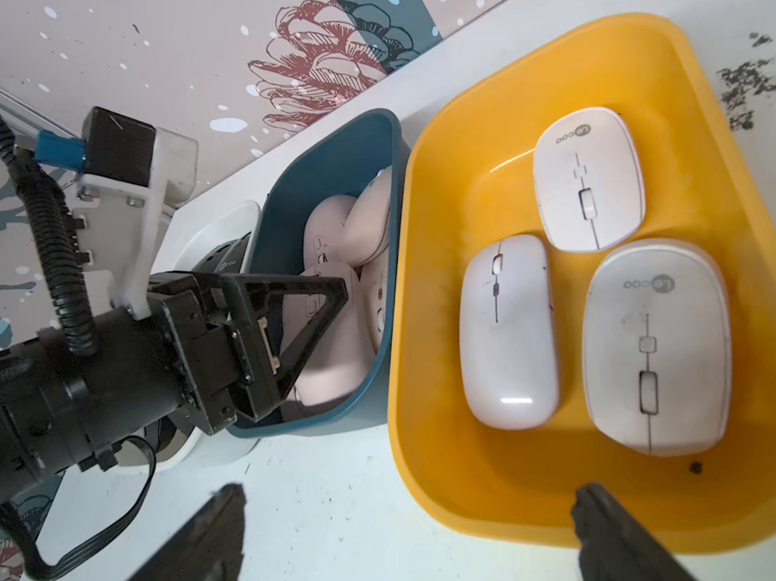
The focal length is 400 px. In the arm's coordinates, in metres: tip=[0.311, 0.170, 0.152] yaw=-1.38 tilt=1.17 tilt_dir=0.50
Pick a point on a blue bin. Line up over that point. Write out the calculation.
Blue bin: at (336, 168)
Where the gripper would land: (531, 527)
Offset right in the picture ≈ -0.148 m
Offset up in the picture ≈ 0.283 m
Picture right, in the arm's axes = (cos(yaw), sin(yaw)) = (cos(-1.38), sin(-1.38)) = (0.190, -0.982)
Picture up, in the arm's axes = (-sin(yaw), cos(yaw)) = (0.982, 0.190)
Move = offset right × picture right + offset up × picture up = -0.148 × (0.190, -0.982) + 0.283 × (0.982, 0.190) = (0.250, 0.199) m
New position = tip + move = (0.311, 0.170) + (0.250, 0.199) = (0.561, 0.369) m
Distance to move = √(0.250² + 0.199²) = 0.320 m
Lined up before moving (within 0.02 m)? 0.320 ≥ 0.02, so no
